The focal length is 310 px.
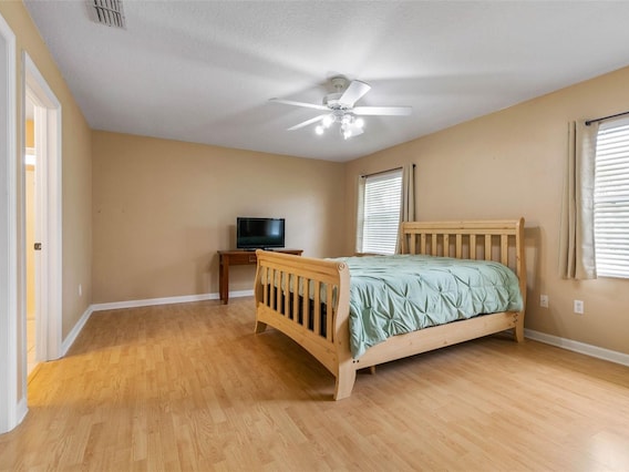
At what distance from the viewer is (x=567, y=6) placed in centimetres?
183

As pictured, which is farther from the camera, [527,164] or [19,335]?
[527,164]

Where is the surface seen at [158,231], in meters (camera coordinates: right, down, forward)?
(-2.24, -0.07, 4.62)

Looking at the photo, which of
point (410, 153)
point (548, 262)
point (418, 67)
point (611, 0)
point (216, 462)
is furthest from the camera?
point (410, 153)

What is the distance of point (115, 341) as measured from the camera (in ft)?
10.1

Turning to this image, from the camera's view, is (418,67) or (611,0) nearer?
(611,0)

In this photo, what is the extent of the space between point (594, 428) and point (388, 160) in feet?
13.2

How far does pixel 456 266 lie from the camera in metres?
2.85

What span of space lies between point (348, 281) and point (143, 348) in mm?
2107

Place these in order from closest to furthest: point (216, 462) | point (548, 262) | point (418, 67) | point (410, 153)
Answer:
1. point (216, 462)
2. point (418, 67)
3. point (548, 262)
4. point (410, 153)

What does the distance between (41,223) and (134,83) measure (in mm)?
1424

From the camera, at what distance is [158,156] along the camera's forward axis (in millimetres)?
4599

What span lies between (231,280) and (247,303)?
0.59 meters

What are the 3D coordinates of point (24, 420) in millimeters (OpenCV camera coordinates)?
(-1604, 1023, 1795)

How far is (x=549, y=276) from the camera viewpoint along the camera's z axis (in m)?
3.00

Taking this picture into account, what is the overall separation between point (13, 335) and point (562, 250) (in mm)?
4037

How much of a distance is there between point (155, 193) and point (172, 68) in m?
2.40

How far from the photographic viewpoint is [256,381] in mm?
2265

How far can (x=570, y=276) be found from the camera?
2.75 meters

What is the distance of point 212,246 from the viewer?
494 centimetres

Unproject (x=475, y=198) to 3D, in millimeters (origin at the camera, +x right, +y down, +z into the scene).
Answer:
(1921, -441, 3691)

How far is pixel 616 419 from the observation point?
5.82 feet
